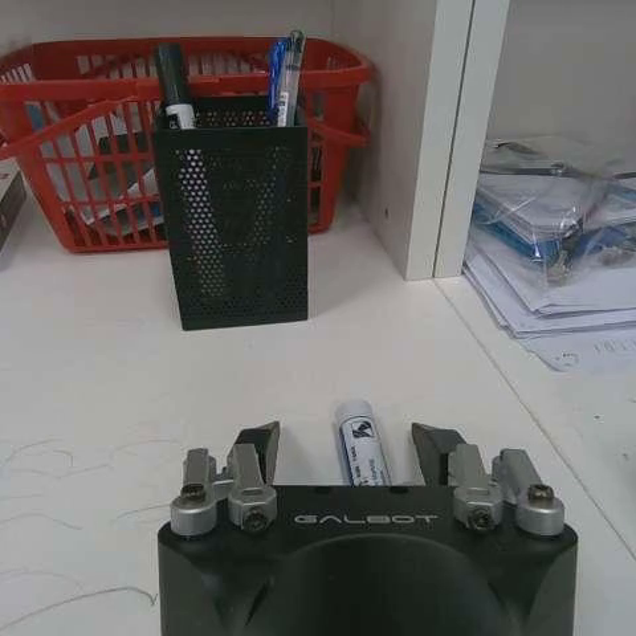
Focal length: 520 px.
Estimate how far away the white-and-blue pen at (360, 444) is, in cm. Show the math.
Physical size ≈ 1.6 cm
Edge pixels: (341, 450), (379, 440)
Size in pixels = √((379 - 341)² + (450 - 440)²) = 39 px
Distance = focal length · physical size / size in pixels = 520 · 1.6 / 39 = 21.3 cm
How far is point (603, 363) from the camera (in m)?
0.273
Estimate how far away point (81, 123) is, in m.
0.291
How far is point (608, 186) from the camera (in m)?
0.381
